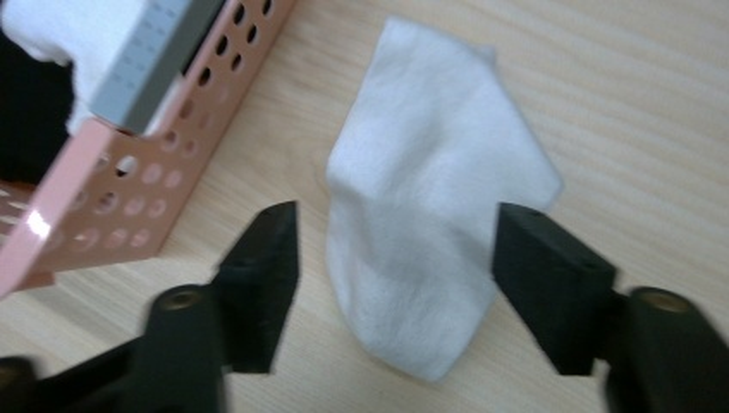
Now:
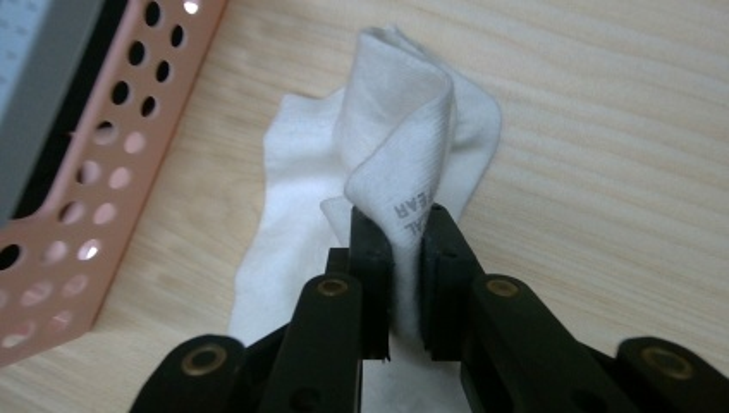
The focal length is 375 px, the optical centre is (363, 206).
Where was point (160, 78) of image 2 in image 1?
[249, 39]
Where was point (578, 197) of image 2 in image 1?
[594, 178]
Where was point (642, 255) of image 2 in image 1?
[644, 232]
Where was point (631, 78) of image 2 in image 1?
[648, 82]
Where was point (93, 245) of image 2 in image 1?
[176, 175]
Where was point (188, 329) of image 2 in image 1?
hidden
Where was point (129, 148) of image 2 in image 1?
[217, 96]
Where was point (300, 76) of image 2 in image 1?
[362, 53]
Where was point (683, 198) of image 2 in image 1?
[684, 187]
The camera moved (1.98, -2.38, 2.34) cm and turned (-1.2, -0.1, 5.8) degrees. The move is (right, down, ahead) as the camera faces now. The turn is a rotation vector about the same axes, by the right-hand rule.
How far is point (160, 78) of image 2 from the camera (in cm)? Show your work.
Match in image 1: (249, 39)
Lens distortion: small
Without the rotation = (249, 39) rotated by (1.2, 0.1, -5.8) degrees = (232, 42)
Shift in x = 232 − 160 = 72 px
Pixels from centre = 232 − 363 = -131 px
Depth = (focal length × move right − pixels from centre × move ahead) / shift = (375 × 1.98 − (-131) × 2.34) / 72 = (742.5 − (-306.54)) / 72 = 1049.04 / 72 = 14.6 cm
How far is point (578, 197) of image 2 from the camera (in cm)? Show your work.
Match in image 1: (594, 178)
Lens distortion: small
Without the rotation = (594, 178) rotated by (1.2, 0.1, -5.8) degrees = (591, 147)
Shift in y = 147 − 197 = -50 px
Pixels from centre = 147 − 206 = -59 px
Depth = (focal length × move down − pixels from centre × move ahead) / shift = (375 × (-2.38) − (-59) × 2.34) / (-50) = (-892.5 − (-138.06)) / (-50) = -754.44 / (-50) = 15.1 cm
